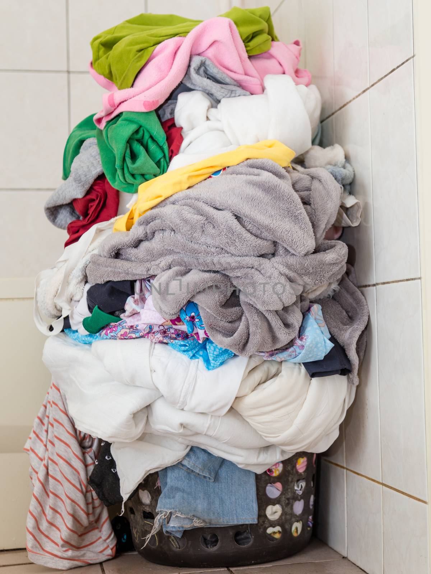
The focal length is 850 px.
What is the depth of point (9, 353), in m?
2.02
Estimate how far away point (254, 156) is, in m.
1.59
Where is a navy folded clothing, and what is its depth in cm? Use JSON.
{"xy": [330, 363], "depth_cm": 156.4}
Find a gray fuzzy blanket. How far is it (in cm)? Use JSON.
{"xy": [234, 251], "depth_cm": 149.9}
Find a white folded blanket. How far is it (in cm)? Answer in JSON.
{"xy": [192, 404], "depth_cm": 154.4}
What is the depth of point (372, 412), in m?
1.63
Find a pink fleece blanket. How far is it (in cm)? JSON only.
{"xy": [177, 62], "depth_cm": 168.2}
